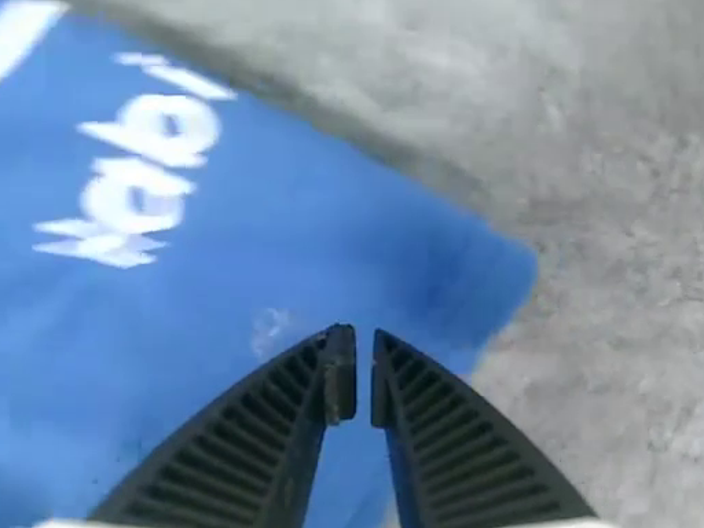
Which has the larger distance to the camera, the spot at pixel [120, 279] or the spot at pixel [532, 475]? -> the spot at pixel [120, 279]
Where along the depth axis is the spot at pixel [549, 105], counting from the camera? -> 15.7cm
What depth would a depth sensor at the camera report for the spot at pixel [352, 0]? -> 14.7cm
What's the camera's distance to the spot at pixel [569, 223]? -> 16.7cm
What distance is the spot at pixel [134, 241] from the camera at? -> 15.8cm
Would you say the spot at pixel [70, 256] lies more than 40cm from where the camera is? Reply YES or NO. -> NO
